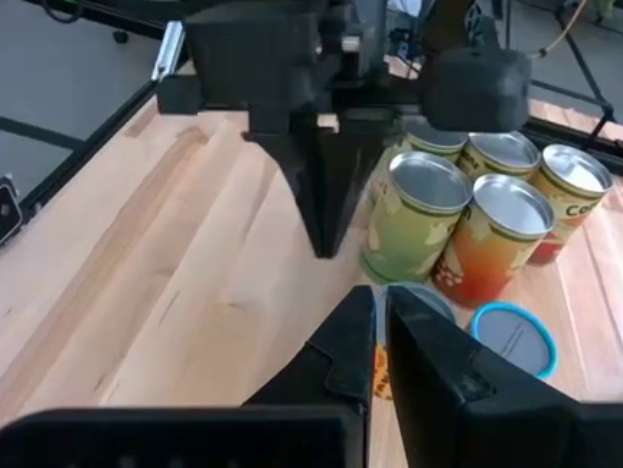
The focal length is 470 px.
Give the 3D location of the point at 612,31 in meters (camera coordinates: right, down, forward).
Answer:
(2.776, -1.873, 4.097)

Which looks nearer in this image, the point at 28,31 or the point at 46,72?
the point at 46,72

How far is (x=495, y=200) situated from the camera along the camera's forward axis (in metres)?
0.352

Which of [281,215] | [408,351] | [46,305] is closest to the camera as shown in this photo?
[408,351]

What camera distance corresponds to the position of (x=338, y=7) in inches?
6.93

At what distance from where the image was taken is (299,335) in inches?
15.86

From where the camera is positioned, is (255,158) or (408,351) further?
(255,158)

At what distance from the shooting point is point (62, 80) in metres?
2.139

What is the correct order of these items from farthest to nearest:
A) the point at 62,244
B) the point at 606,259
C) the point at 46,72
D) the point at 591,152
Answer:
the point at 46,72 → the point at 591,152 → the point at 606,259 → the point at 62,244

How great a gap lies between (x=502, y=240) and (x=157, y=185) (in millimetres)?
346

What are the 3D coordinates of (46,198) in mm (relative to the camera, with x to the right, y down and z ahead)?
(-249, -34, 461)

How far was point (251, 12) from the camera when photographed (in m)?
0.170

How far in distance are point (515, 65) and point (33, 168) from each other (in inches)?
74.29

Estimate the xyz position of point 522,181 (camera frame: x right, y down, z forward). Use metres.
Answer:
(0.173, -0.043, 0.372)

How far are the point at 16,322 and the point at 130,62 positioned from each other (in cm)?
227.6

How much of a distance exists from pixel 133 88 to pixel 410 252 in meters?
2.132

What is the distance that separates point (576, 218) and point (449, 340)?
1.316 ft

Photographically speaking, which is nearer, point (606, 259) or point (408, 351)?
point (408, 351)

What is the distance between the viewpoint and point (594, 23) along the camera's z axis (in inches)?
160.95

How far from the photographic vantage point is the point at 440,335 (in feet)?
0.252

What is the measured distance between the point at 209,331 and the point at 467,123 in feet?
0.924

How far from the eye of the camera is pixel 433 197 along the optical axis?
13.49 inches

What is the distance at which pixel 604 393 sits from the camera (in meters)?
0.413
